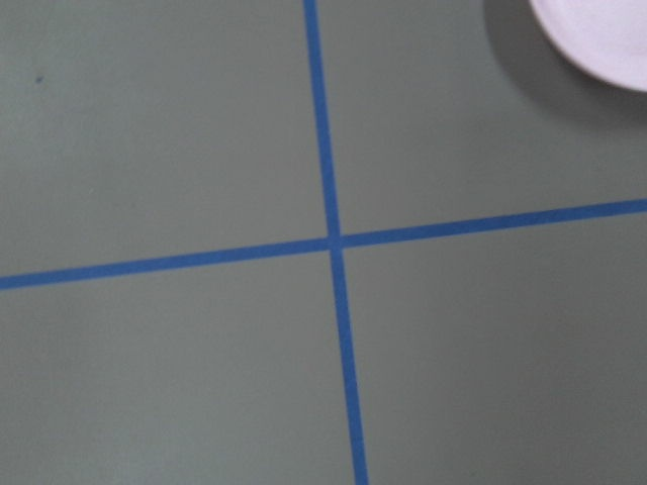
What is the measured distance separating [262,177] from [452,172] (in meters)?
0.15

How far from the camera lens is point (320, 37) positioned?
363 mm

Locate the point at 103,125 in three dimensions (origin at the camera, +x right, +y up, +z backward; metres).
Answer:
(-0.172, 0.093, -0.368)

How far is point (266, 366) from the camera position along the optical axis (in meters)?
0.36

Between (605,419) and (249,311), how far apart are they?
28.3cm

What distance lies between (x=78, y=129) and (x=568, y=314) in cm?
40.5

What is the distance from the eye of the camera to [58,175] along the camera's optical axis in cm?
36.8

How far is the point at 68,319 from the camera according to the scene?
1.205 feet

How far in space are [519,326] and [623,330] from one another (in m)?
0.08

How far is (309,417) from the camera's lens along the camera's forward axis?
36.1cm

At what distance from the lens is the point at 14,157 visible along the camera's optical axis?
0.37 metres

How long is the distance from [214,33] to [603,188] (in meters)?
0.32

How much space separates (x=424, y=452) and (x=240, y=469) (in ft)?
0.47

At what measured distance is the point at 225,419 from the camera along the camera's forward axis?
0.36 m

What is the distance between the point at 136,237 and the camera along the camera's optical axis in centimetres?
36.6

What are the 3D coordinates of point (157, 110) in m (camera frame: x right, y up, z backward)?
(-0.130, 0.105, -0.367)

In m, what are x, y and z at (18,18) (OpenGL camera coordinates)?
(-0.243, 0.180, -0.371)

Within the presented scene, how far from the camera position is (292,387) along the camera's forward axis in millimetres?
361
